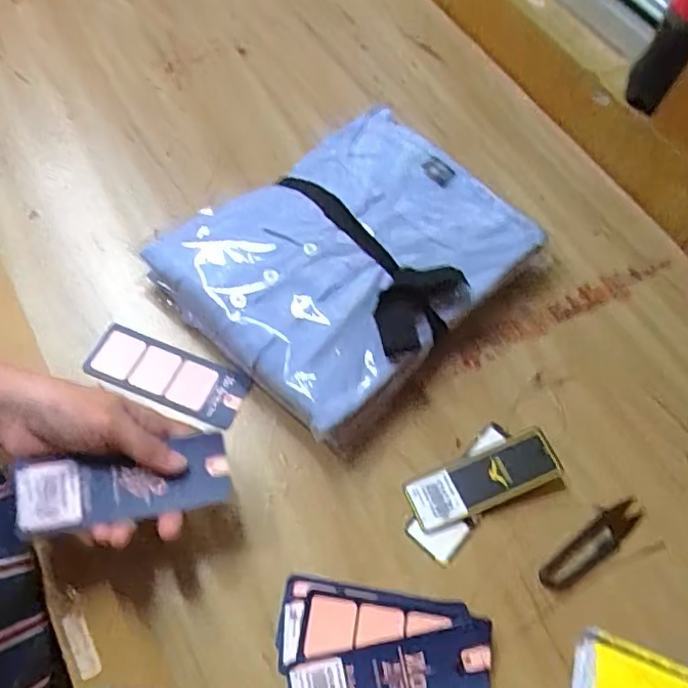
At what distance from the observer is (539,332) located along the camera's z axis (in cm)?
50.1

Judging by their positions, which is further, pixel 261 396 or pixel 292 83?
pixel 292 83

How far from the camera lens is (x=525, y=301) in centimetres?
51.0

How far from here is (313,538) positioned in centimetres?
40.0

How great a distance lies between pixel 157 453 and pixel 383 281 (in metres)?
0.205

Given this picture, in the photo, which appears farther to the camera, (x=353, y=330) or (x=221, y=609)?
(x=353, y=330)

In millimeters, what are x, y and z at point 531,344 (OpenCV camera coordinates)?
(157, 0, 489)

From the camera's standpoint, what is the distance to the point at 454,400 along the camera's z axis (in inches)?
18.20

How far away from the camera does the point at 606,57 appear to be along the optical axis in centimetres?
59.3

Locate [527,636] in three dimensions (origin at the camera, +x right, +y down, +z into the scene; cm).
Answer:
(12.1, 19.2, 38.4)

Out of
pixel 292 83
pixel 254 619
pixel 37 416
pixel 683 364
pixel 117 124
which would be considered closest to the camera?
pixel 37 416

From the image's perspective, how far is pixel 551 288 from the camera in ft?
1.746

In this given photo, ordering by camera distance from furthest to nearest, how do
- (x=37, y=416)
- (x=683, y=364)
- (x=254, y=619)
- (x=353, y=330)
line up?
(x=683, y=364), (x=353, y=330), (x=254, y=619), (x=37, y=416)

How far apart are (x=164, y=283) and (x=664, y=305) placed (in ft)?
1.433

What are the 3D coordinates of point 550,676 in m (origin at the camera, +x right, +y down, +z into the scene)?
(0.131, 0.212, 0.372)

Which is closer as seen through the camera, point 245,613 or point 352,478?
point 245,613

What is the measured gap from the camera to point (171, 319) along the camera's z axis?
1.526 feet

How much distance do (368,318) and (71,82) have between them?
0.415 m

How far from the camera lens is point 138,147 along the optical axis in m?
0.558

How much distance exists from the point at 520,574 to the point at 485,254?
0.811ft

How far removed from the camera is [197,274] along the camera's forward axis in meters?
0.438

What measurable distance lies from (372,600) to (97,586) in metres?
0.173

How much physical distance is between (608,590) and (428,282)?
0.252 m
